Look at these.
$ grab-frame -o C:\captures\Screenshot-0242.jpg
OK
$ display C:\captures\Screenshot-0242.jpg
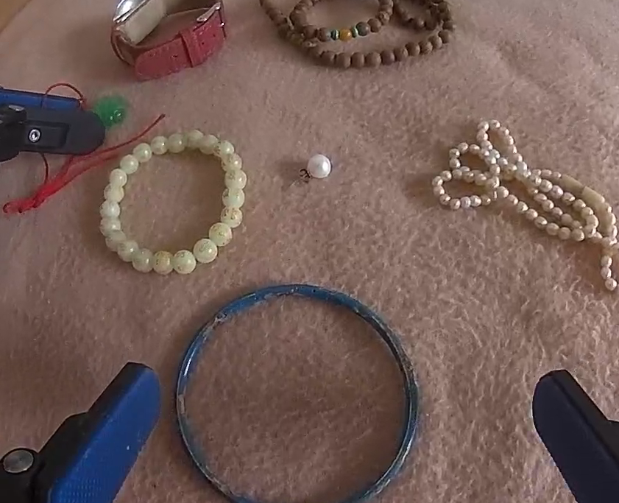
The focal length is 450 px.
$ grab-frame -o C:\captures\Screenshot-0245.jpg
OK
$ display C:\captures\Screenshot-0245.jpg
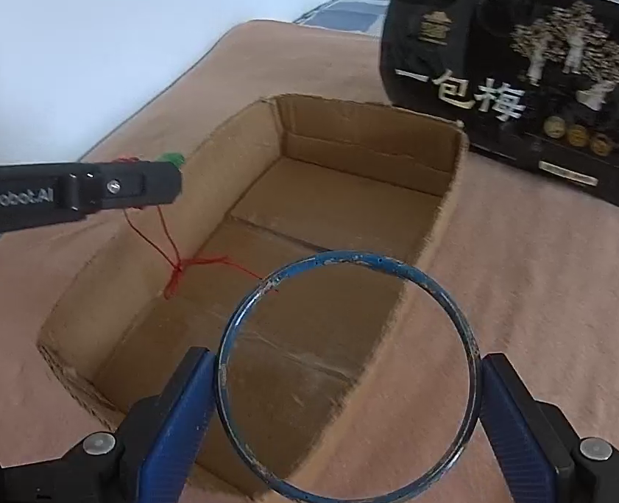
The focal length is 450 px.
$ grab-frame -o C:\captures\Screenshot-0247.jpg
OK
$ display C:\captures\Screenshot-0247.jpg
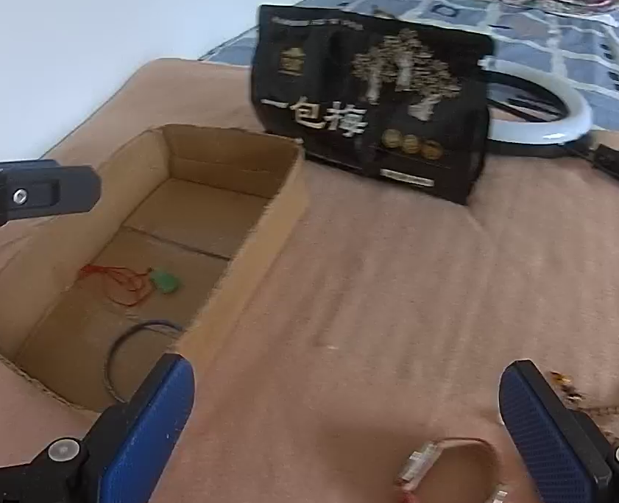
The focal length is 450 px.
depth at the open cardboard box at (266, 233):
31.3 cm.
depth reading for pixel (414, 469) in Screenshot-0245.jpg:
20.6 cm.
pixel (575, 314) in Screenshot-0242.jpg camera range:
12.6 cm.
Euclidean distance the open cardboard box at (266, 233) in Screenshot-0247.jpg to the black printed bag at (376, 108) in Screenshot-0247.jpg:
16.3 cm.
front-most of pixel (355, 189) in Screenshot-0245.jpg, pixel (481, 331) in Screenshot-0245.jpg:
Pixel (481, 331) in Screenshot-0245.jpg.
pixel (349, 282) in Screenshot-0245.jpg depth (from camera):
28.6 cm.
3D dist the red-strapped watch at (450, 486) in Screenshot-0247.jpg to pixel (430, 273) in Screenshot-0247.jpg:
16.3 cm.
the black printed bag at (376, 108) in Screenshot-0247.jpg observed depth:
38.6 cm.
